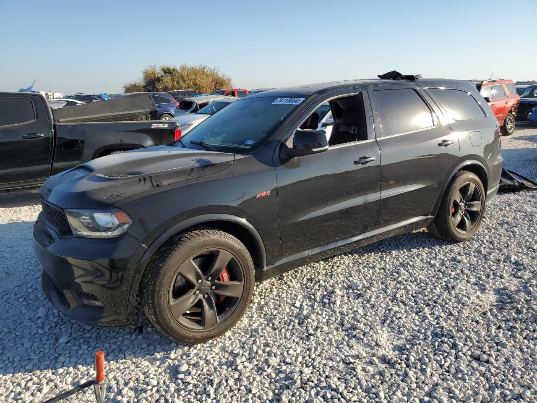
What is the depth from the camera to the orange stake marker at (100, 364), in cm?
197.7
